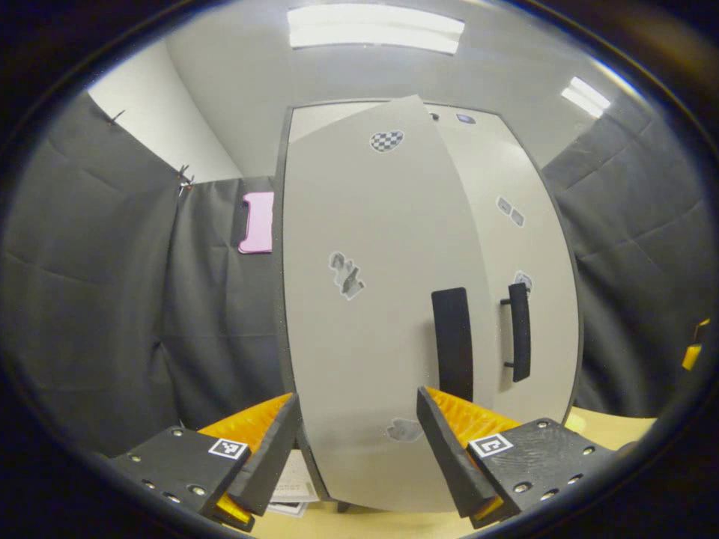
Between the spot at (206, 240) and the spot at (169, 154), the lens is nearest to the spot at (206, 240).
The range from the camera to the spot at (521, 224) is 34.8 centimeters.
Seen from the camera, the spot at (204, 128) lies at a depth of 160.1 centimeters.
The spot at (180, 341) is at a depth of 71.7 centimeters.
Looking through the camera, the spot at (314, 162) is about 35.8 centimeters away.
